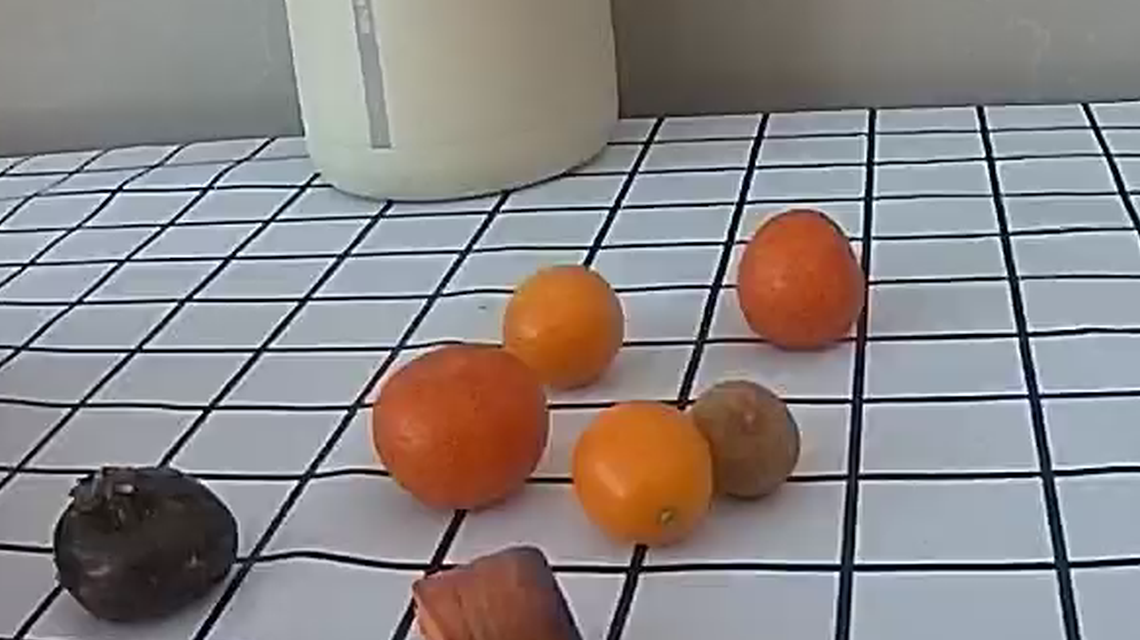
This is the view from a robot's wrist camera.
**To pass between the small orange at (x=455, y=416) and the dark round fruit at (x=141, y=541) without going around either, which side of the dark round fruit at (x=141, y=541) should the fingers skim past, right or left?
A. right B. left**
A

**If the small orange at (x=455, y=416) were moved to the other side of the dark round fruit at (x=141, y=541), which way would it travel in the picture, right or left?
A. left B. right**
A

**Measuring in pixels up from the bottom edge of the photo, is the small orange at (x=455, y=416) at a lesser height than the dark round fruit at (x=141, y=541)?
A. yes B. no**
B

